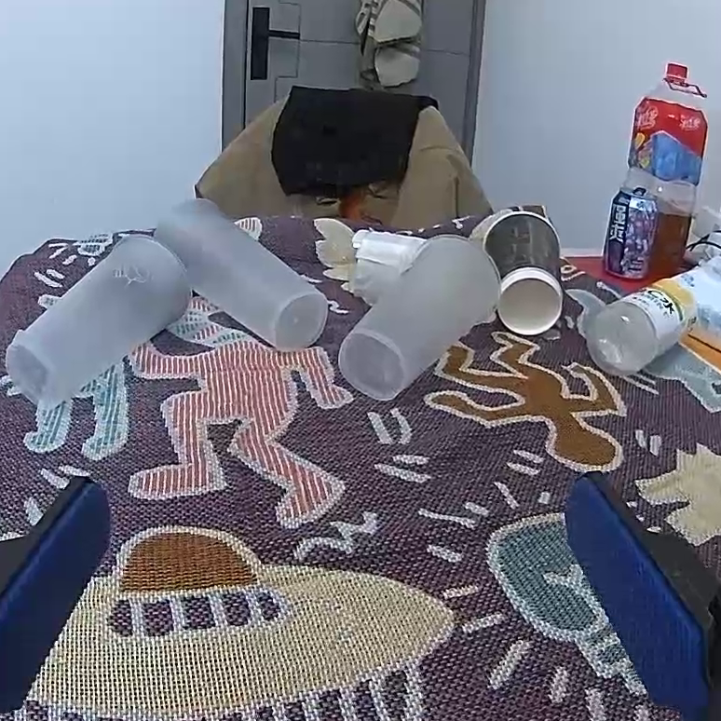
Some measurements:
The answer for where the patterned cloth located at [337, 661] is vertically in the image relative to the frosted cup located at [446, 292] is down.
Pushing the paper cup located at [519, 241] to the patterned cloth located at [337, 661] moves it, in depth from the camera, closer
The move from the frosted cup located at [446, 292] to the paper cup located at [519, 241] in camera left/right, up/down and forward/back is 9 cm to the right, 6 cm up and 10 cm forward.
